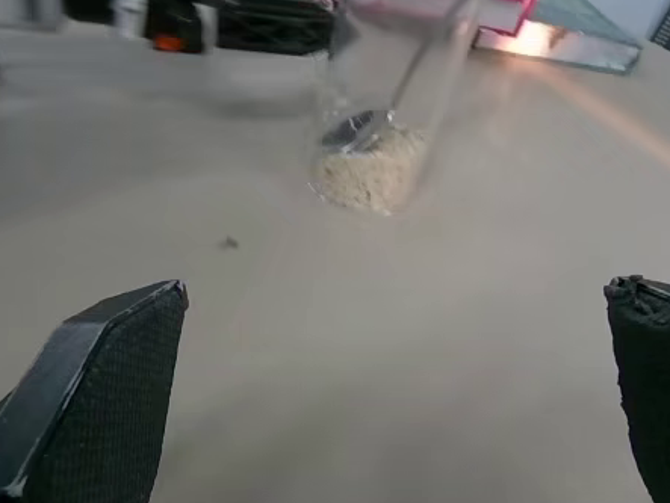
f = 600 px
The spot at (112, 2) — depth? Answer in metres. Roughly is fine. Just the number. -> 0.28
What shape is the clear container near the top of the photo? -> The clear container is roughly cylindrical.
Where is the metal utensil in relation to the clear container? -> The metal utensil is inside the clear container.
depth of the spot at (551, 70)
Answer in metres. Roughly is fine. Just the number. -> 0.52
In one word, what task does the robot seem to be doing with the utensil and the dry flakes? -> Scooping
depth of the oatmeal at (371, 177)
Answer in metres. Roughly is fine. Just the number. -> 0.30
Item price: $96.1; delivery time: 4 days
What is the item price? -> It is $96.1.
